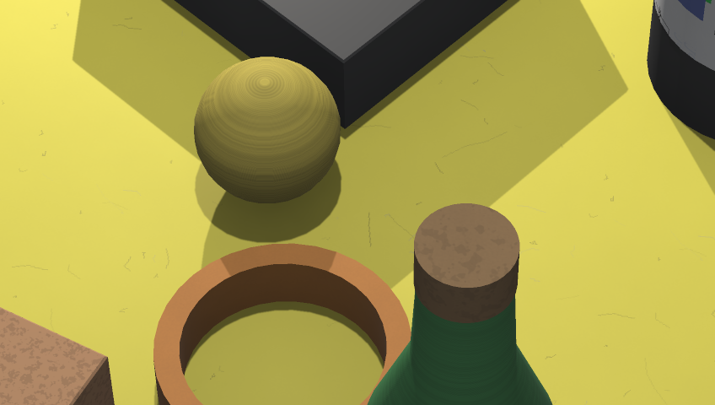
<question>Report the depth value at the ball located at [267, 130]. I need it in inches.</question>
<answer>About 41.4 inches</answer>
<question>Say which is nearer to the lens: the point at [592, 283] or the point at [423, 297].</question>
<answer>The point at [423, 297]</answer>
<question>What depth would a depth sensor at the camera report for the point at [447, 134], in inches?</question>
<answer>About 43.9 inches</answer>
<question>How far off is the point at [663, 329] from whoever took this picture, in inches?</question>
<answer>About 41.5 inches</answer>
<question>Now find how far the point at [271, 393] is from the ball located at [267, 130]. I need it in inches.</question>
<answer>About 3.9 inches</answer>
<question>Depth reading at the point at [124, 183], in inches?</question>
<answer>About 43.3 inches</answer>
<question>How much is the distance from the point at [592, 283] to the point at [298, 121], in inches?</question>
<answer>About 5.1 inches</answer>
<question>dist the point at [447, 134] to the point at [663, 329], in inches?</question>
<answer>About 4.9 inches</answer>
